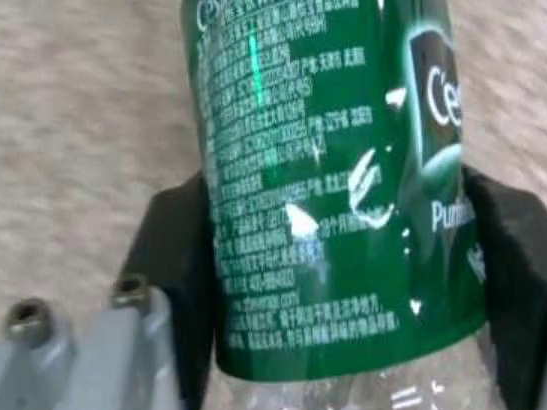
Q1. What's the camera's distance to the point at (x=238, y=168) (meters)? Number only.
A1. 0.095

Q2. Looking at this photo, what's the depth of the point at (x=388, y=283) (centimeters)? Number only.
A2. 8.7

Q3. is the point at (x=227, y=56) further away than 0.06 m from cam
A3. yes

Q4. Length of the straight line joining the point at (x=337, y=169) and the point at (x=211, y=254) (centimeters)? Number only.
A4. 3.3

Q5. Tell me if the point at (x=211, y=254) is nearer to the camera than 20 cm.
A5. yes

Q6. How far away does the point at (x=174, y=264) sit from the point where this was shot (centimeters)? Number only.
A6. 9.1

